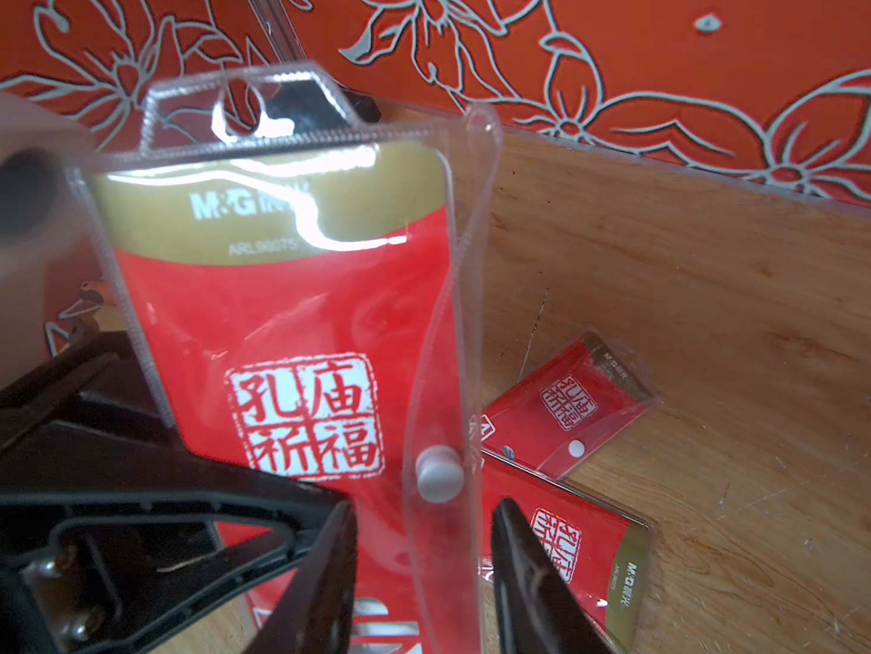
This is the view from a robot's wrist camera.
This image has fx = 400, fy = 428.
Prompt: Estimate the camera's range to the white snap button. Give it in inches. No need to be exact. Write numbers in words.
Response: Four inches

